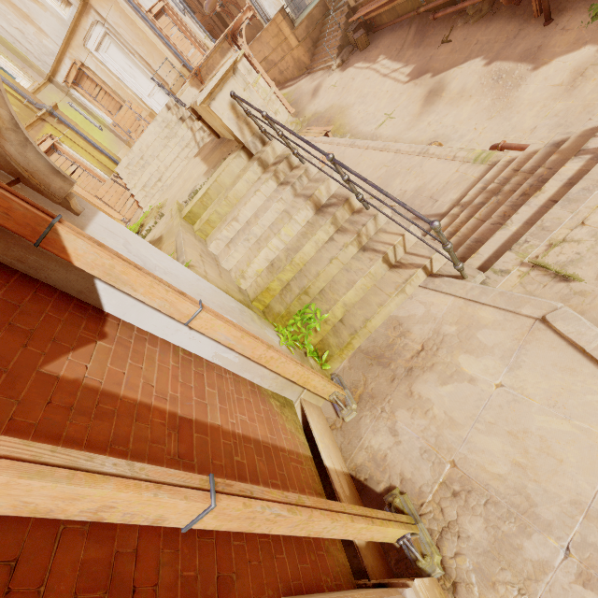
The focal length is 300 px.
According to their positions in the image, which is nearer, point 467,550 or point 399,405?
point 467,550

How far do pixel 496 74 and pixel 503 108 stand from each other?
158cm

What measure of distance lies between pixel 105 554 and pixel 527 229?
480 cm

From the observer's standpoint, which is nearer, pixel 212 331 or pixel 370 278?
pixel 212 331

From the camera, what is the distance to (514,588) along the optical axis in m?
2.08

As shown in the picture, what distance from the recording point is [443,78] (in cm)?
1102

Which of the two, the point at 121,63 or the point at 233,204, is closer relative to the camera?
the point at 233,204

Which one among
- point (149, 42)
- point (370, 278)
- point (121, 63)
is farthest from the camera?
point (121, 63)

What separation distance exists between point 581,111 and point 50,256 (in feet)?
36.5

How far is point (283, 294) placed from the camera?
4645 millimetres

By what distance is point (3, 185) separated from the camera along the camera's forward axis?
173 cm

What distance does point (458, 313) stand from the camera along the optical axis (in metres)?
3.36

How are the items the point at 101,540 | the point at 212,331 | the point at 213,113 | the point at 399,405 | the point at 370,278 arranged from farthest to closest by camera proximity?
the point at 213,113, the point at 370,278, the point at 399,405, the point at 212,331, the point at 101,540

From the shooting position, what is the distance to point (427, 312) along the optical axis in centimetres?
362

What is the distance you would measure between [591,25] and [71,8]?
19.7 metres

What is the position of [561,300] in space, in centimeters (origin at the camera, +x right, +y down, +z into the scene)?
(257, 1, 294)

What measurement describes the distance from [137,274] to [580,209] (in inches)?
174

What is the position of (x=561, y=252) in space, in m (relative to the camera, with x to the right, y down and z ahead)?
(2.77, -0.49, 3.16)

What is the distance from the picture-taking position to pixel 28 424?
4.71 feet

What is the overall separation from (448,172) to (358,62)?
12166 mm

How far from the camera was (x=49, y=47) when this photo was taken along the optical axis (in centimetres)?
1446

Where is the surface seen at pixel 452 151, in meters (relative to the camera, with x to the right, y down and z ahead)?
(3.65, -3.50, 7.11)

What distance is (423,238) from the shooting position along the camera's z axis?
398 centimetres
